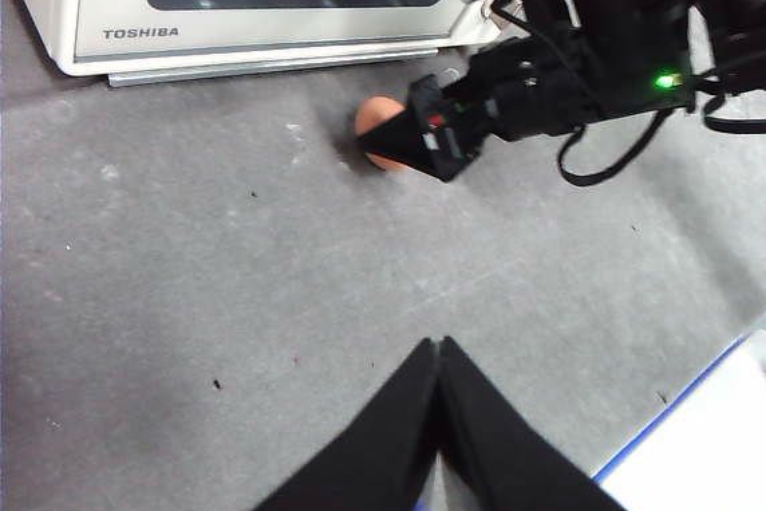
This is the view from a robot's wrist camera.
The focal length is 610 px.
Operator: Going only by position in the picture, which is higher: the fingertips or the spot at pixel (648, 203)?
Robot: the spot at pixel (648, 203)
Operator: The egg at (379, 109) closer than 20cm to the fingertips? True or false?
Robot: false
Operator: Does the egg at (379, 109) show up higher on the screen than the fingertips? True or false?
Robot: true
